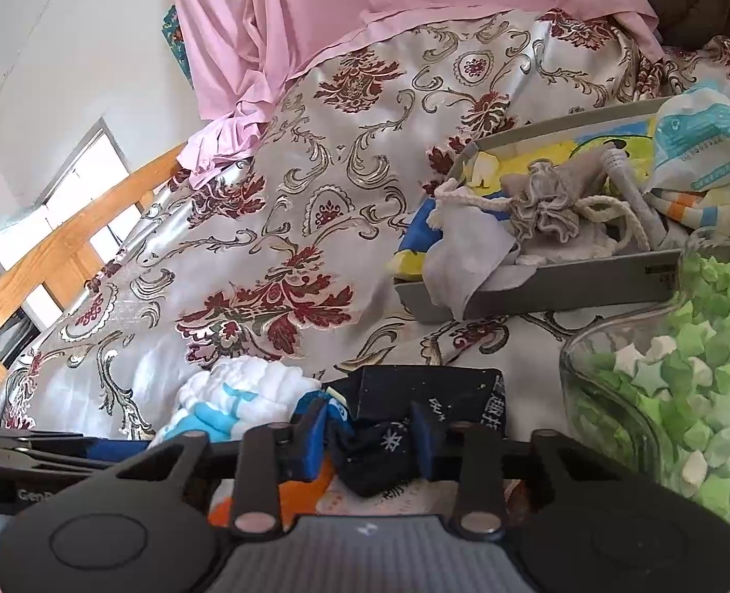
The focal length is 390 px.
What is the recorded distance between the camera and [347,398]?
0.488ft

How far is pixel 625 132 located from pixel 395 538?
410 millimetres

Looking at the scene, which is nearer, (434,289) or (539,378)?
(539,378)

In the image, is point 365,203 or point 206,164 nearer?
point 365,203

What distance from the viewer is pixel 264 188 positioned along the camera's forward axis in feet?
1.729

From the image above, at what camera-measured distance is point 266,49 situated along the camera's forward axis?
811 mm

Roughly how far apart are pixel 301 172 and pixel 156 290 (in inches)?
9.88

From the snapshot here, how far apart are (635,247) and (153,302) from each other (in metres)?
0.398

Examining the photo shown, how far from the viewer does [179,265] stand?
0.386m

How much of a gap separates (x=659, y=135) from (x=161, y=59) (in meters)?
1.419

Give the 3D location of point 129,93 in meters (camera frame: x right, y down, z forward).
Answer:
(-0.889, -0.783, 1.106)

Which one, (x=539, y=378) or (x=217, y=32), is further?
(x=217, y=32)

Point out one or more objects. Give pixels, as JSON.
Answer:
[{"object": "half-hidden dark sock", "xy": [406, 414]}]

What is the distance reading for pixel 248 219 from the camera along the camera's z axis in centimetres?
50.8

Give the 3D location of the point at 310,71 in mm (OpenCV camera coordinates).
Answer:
(-107, -442, 657)

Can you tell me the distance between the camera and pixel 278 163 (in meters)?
0.528

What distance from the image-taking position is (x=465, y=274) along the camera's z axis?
195 millimetres

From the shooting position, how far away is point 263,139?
620 mm
